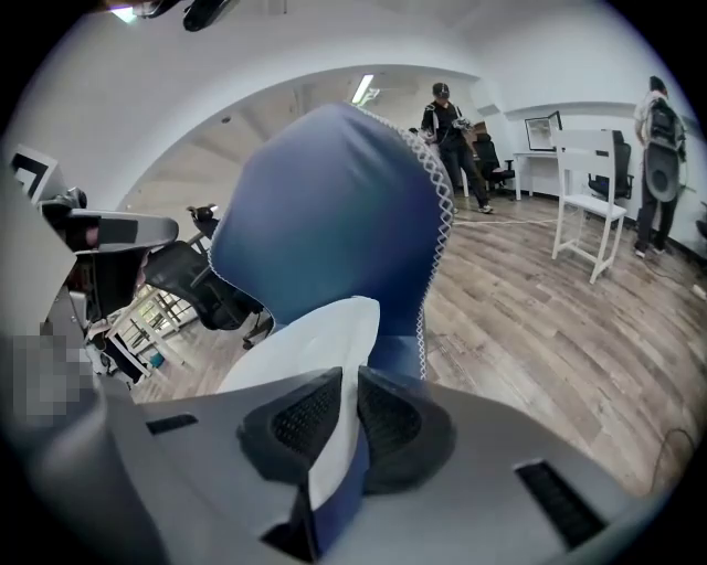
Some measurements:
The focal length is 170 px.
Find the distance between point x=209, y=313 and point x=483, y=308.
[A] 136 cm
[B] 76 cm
[A] 136 cm
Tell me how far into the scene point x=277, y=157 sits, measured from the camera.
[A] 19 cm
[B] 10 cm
[A] 19 cm
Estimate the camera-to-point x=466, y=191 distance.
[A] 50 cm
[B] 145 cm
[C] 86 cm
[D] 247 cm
[D] 247 cm
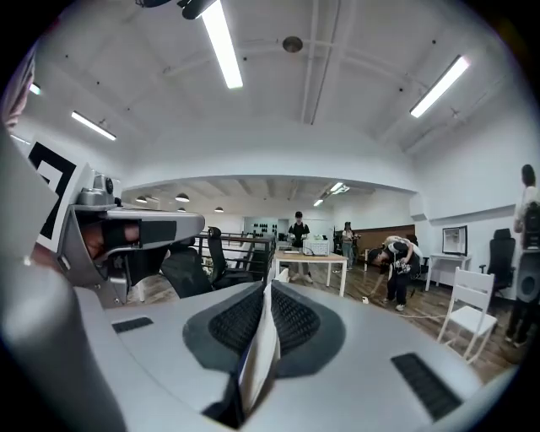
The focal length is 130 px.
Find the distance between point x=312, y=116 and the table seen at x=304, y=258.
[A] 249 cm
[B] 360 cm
[A] 249 cm
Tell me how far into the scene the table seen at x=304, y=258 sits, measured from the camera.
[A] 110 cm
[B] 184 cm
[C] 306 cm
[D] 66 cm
[B] 184 cm
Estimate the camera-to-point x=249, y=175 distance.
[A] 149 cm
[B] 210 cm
[B] 210 cm
